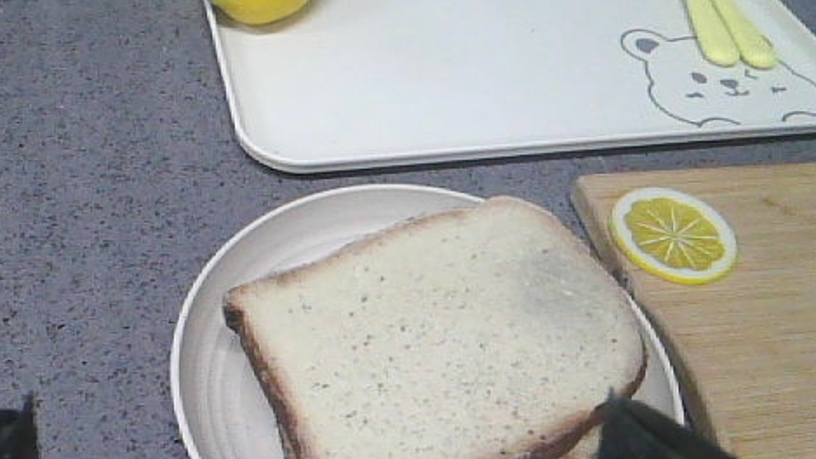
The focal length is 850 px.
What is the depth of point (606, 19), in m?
0.55
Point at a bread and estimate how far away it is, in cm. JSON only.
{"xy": [437, 360], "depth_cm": 30.6}
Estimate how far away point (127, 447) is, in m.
0.33
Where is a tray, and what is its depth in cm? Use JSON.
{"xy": [491, 25], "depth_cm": 53.6}
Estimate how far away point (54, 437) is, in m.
0.32
